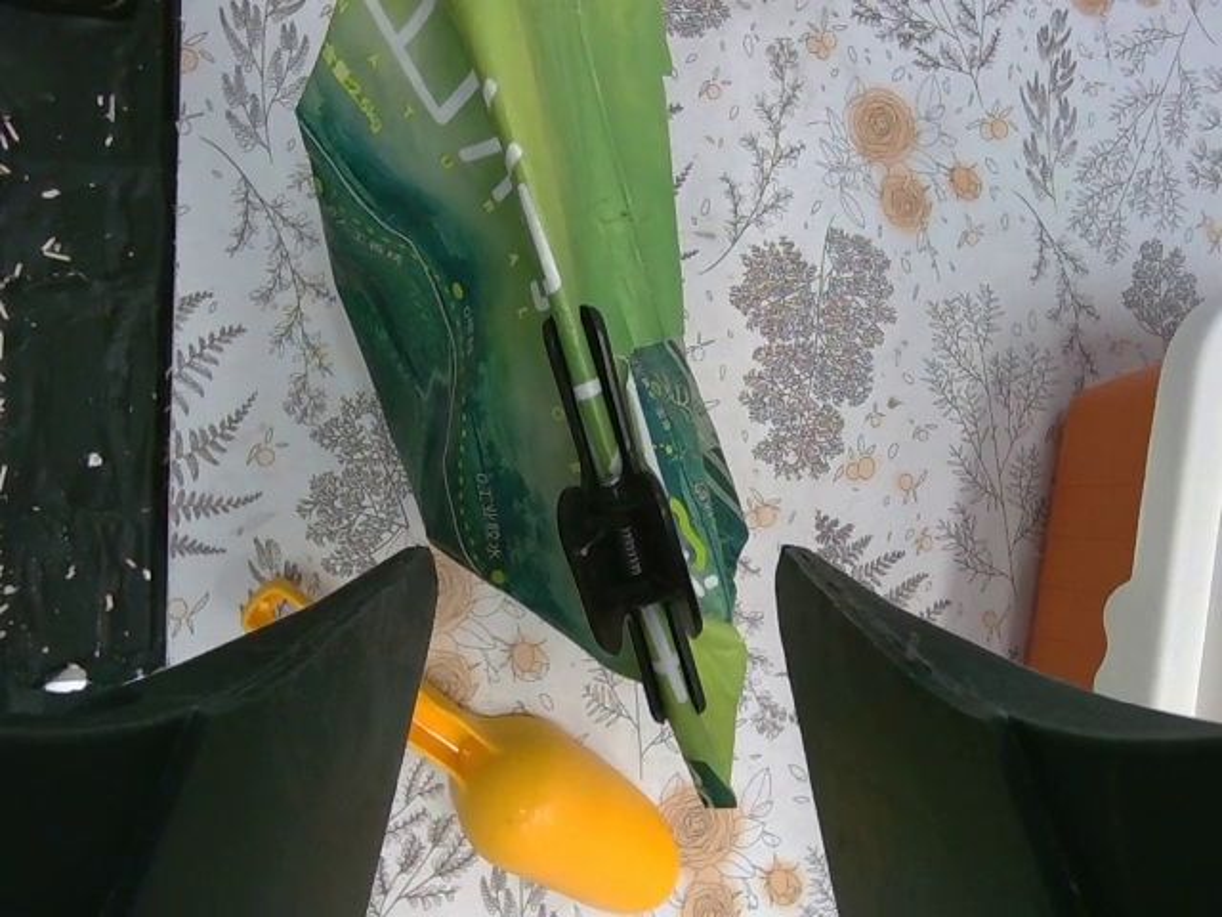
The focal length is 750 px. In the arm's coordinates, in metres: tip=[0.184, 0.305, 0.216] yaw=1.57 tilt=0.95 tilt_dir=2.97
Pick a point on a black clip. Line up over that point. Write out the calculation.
Black clip: pixel (621, 528)
Going straight down, the gripper lands at: (598, 561)
Offset right in the picture ≈ 0.005 m
Offset up in the picture ≈ 0.006 m
Picture right, in the arm's axes = (cos(yaw), sin(yaw)) = (cos(1.57), sin(1.57)) = (0.001, 1.000)
Picture up, in the arm's axes = (-sin(yaw), cos(yaw)) = (-1.000, 0.001)
Move = offset right × picture right + offset up × picture up = 0.005 × (0.001, 1.000) + 0.006 × (-1.000, 0.001) = (-0.006, 0.005) m
New position = tip + move = (0.184, 0.305) + (-0.006, 0.005) = (0.178, 0.310) m
Length of the move = √((-0.006)² + 0.005²) = 0.008 m
Lined up already (within 0.02 m)? 0.008 < 0.02, so yes
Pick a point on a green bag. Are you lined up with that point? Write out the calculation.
Green bag: pixel (478, 266)
Going straight down, the gripper lands at: (598, 561)
Offset right in the picture ≈ -0.023 m
Offset up in the picture ≈ 0.075 m
Picture right, in the arm's axes = (cos(yaw), sin(yaw)) = (cos(1.57), sin(1.57)) = (0.001, 1.000)
Picture up, in the arm's axes = (-sin(yaw), cos(yaw)) = (-1.000, 0.001)
Move = offset right × picture right + offset up × picture up = -0.023 × (0.001, 1.000) + 0.075 × (-1.000, 0.001) = (-0.075, -0.023) m
New position = tip + move = (0.184, 0.305) + (-0.075, -0.023) = (0.109, 0.282) m
Length of the move = √((-0.075)² + (-0.023)²) = 0.078 m
Lined up (within 0.02 m)? 0.078 ≥ 0.02, so no
